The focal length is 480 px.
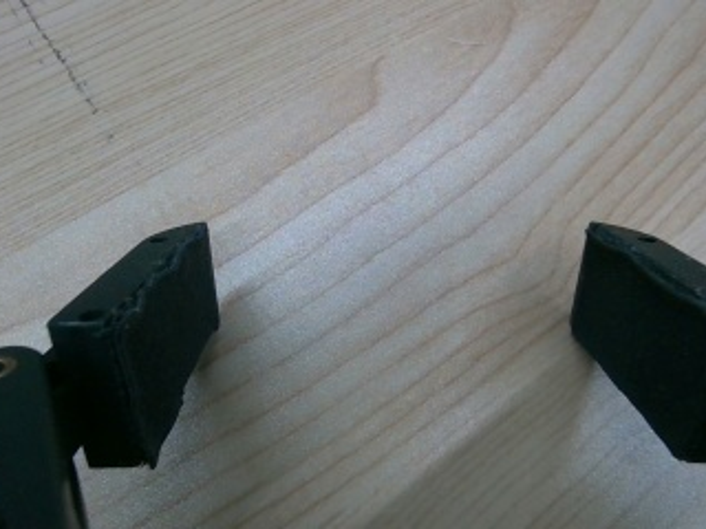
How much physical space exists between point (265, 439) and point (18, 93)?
0.12 meters

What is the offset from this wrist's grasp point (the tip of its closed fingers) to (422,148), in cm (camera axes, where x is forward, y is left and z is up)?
(1.4, -0.6, 3.3)

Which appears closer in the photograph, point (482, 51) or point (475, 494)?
point (475, 494)

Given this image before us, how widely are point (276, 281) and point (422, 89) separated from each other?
0.225 feet

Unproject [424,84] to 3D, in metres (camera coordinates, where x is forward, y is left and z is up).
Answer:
(0.134, -0.020, 0.051)

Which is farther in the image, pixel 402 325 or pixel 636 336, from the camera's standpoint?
pixel 402 325

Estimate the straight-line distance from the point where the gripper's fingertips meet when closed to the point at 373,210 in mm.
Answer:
18

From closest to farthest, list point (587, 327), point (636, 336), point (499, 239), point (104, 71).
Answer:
point (636, 336), point (587, 327), point (499, 239), point (104, 71)

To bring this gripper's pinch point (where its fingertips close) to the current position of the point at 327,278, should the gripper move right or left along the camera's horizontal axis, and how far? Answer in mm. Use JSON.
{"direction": "left", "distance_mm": 18}

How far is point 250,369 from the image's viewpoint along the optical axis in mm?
103

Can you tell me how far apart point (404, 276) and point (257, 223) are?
0.125ft

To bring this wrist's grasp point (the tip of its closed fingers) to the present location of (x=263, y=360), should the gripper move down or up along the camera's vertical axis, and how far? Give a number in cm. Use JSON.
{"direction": "down", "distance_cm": 1.9}

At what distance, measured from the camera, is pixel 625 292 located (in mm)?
76

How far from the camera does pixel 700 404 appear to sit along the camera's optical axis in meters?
0.06

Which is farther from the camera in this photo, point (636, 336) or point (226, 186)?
point (226, 186)

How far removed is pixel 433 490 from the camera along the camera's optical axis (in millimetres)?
94

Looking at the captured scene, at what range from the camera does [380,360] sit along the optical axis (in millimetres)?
104

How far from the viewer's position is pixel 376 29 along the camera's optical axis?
0.14 meters

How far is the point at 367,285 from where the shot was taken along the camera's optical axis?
11.1cm

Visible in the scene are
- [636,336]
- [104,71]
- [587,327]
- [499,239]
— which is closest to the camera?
[636,336]

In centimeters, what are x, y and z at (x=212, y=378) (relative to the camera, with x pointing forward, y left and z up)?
(10.3, 3.0, -2.4)

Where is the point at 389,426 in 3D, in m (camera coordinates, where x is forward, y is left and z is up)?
(0.099, -0.008, -0.033)

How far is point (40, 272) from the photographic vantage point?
0.11m

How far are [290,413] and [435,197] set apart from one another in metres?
0.06

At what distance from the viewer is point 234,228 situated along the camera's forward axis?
4.59 inches
